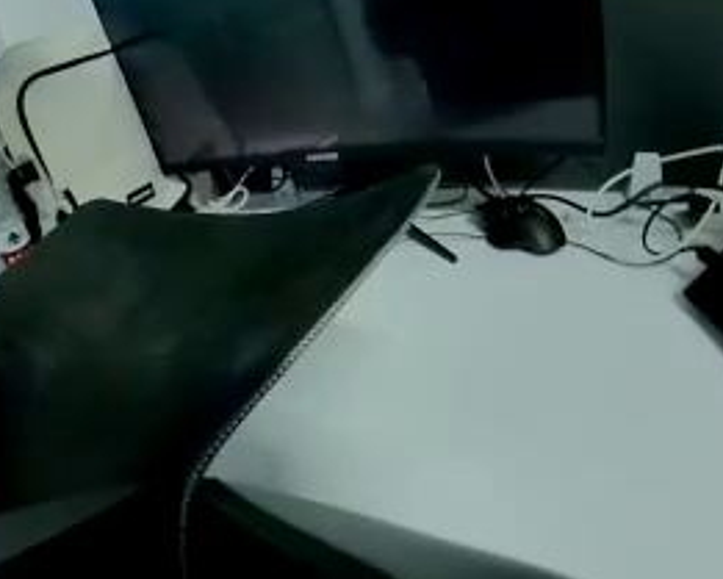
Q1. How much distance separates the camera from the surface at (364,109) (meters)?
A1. 0.470 meters.

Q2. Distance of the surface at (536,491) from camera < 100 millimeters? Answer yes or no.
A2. No.

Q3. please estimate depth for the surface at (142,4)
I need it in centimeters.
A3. 44.8 centimeters.

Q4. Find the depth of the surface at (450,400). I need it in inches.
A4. 12.6 inches.

